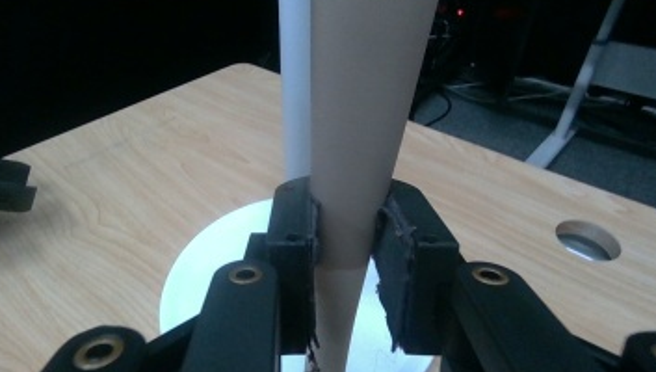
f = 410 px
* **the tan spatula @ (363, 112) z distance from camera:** 7.4 cm
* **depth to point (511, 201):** 40.7 cm
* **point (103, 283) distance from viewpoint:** 31.3 cm
